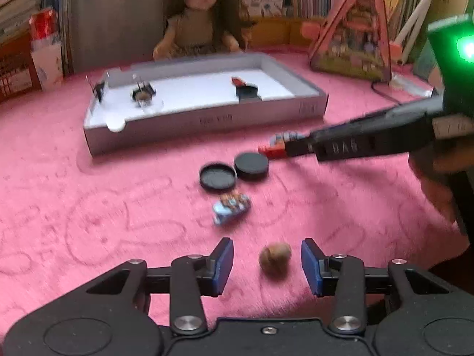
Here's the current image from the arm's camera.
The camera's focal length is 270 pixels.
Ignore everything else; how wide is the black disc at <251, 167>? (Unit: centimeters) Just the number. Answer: 3.1
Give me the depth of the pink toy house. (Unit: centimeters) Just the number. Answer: 49.9
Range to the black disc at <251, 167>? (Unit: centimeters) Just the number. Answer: 24.7
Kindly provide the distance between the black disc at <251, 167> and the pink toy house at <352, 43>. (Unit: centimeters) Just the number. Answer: 41.7
